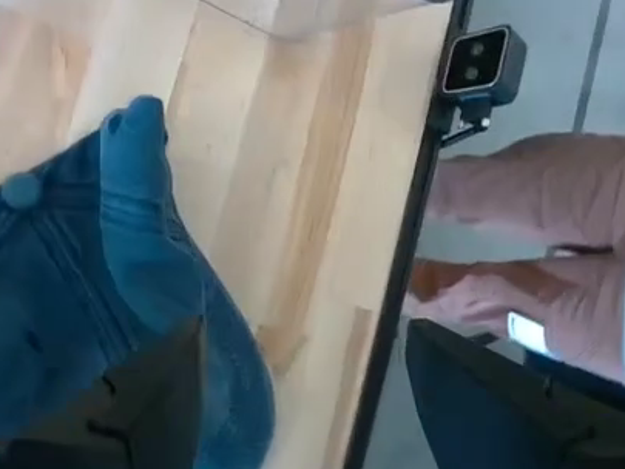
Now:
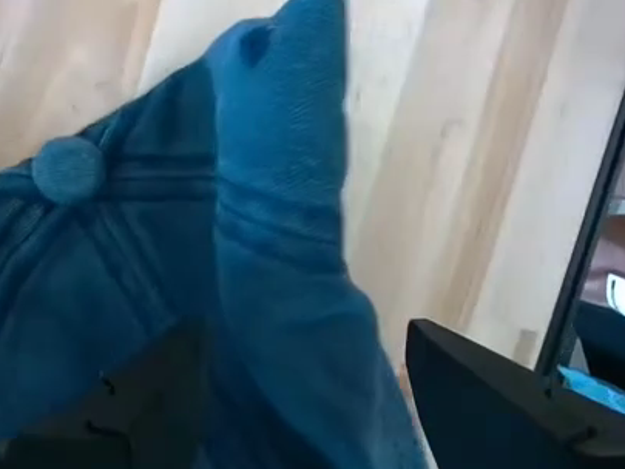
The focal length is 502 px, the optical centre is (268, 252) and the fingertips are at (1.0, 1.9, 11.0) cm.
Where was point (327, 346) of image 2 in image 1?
[160, 276]
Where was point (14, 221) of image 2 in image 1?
out of view
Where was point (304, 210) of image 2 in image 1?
[138, 201]
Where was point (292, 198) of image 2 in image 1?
[131, 196]
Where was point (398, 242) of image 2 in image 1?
[246, 242]
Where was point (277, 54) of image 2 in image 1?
[123, 127]
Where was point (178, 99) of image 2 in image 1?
[86, 153]
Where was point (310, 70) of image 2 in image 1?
[139, 133]
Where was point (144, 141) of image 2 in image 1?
[67, 175]
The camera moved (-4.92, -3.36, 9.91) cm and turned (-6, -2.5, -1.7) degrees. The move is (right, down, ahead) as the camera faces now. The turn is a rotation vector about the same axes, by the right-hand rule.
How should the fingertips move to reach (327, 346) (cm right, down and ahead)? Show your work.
Same point in image 1: (160, 276)
Lens distortion: small
With the camera's turn undone = (160, 276) rotated by (6, 2.5, 1.7) degrees = (183, 221)
Parallax in x = 183 - 327 = -144 px
Pixels from centre = 183 - 268 = -85 px
Depth = (focal length * move right - pixels from centre * move ahead) / parallax = (502 * (-4.92) - (-85) * 9.91) / (-144) = (-2469.84 - (-842.35)) / (-144) = -1627.49 / (-144) = 11.3 cm
Right of the camera = (x - centre x) * depth / focal length = (327 - 268) * 11.3 / 502 = 1.3 cm
Down from the camera = (y - centre y) * depth / focal length = (346 - 252) * 11.3 / 502 = 2.1 cm
Offset = (right, down, depth) - fingertips = (1.3, 2.1, 11.3) - (1.0, 1.9, 11.0) = (0.3, 0.2, 0.3) cm
Between the fingers? yes
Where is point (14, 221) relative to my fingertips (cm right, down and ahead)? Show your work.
Same point in image 1: out of view, so can't triangulate
Depth ~ 11.6 cm
Right of the camera = (x - centre x) * depth / focal length = (14 - 268) * 11.6 / 502 = -5.9 cm
Down from the camera = (y - centre y) * depth / focal length = (221 - 252) * 11.6 / 502 = -0.7 cm
Offset = (right, down, depth) - fingertips = (-5.9, -0.7, 11.6) - (1.0, 1.9, 11.0) = (-6.9, -2.6, 0.6) cm
Between the fingers? no
